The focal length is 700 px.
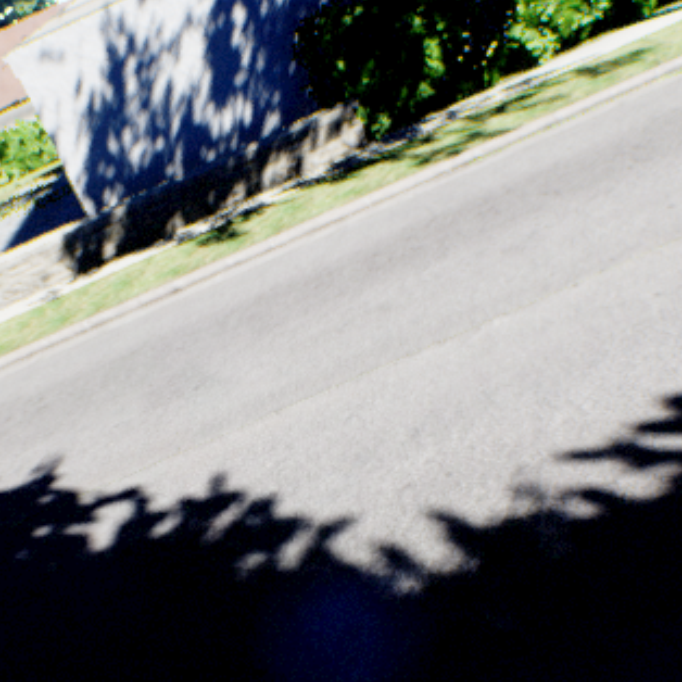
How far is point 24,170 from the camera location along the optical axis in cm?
3902

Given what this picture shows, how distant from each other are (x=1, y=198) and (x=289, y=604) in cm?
3364

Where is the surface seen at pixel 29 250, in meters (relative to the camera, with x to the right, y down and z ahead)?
(-5.14, -1.42, 11.41)

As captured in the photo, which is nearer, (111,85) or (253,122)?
(111,85)

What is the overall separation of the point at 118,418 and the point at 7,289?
21.3ft

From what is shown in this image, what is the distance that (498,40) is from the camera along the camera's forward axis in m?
12.9

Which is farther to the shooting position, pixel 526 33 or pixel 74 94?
pixel 74 94

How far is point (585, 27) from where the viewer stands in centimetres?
1357

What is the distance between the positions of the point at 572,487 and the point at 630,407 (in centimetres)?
74

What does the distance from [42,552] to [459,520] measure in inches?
117

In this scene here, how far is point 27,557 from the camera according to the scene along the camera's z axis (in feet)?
15.1

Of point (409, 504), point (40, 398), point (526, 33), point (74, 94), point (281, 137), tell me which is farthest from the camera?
point (74, 94)

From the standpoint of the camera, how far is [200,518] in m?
4.41

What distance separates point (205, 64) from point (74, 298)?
642cm

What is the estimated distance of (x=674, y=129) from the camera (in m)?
8.25

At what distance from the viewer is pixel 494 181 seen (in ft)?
29.0

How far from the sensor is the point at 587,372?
459cm

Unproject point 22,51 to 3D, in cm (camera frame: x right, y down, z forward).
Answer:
(-602, -526, 1374)

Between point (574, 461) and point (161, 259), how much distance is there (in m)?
8.11

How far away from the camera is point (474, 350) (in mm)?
5305

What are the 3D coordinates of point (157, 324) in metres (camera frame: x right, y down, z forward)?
(-2.24, -0.15, 8.39)

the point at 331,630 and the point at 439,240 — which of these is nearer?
the point at 331,630

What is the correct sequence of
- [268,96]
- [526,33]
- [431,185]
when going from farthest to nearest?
[268,96], [526,33], [431,185]
